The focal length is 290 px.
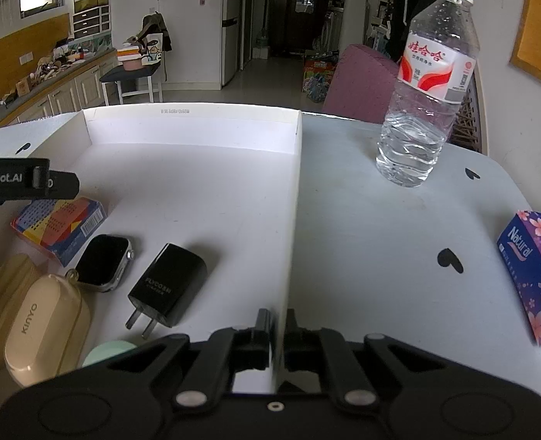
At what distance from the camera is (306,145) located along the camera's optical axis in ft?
1.06

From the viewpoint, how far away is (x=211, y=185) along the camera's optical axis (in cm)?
25.8

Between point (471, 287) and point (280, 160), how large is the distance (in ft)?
0.72

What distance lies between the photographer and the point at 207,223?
0.734 feet

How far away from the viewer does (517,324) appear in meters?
0.16

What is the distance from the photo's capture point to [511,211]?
0.27 m

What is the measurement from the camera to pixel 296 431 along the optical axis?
4.3 centimetres

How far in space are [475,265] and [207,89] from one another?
2.77 m

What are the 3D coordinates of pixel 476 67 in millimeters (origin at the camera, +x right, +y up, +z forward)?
(423, 332, 423)

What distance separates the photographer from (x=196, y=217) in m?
0.23

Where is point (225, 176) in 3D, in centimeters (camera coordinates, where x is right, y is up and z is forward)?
(-4.3, 4.2, 26.9)

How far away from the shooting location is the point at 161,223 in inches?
8.69

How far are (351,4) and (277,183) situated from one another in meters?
2.51

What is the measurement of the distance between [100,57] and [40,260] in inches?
106.63

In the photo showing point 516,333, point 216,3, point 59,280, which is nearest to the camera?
point 59,280

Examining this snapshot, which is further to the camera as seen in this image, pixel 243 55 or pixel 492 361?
pixel 243 55

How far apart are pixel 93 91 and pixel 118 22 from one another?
0.76 m

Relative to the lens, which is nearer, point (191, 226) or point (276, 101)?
point (191, 226)

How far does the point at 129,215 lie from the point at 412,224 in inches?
9.83

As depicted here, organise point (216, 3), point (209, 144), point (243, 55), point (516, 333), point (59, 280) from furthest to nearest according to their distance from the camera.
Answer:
point (243, 55), point (216, 3), point (209, 144), point (516, 333), point (59, 280)

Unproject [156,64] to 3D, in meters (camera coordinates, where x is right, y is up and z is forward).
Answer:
(-0.831, 1.147, 1.770)

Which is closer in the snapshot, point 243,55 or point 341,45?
point 341,45

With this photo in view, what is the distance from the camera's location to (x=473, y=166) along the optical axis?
0.34 metres
